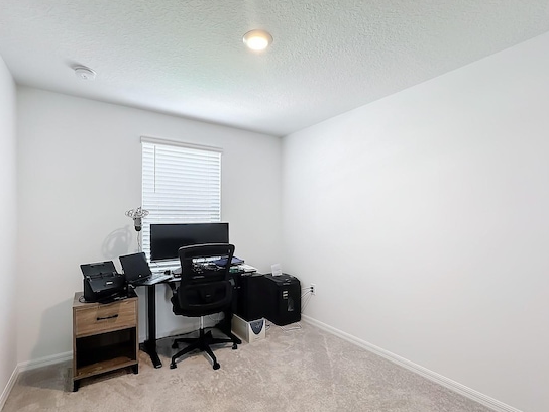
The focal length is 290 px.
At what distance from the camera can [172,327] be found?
3.28 m

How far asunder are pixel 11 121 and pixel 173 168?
1.43m

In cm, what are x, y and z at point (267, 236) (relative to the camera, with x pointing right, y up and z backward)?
(-10, -44, -411)

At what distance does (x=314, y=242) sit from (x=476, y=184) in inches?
74.8

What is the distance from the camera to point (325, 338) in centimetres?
323

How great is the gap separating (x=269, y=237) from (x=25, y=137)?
285 centimetres

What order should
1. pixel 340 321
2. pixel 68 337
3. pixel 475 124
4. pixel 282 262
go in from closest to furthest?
pixel 475 124
pixel 68 337
pixel 340 321
pixel 282 262

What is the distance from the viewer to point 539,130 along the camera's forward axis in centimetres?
195

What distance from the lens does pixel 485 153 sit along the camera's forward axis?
2192 mm

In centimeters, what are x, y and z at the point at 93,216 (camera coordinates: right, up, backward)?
(-181, -11, -288)

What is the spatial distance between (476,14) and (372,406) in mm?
2592

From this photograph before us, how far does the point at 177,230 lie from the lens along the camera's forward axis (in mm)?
3109

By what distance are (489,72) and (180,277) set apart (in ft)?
9.96

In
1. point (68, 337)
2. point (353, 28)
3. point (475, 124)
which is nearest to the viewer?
point (353, 28)

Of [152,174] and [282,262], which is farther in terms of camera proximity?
[282,262]

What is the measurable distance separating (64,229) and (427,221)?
3.32 m

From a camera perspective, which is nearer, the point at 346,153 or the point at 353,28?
the point at 353,28

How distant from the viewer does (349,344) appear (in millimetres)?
3092

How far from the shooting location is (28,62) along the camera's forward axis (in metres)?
2.20

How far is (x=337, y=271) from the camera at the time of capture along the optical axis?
338cm

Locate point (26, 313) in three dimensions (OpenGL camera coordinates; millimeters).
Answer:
(-2226, -968, -2561)

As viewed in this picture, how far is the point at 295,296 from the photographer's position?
3707 millimetres

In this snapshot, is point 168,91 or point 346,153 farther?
point 346,153
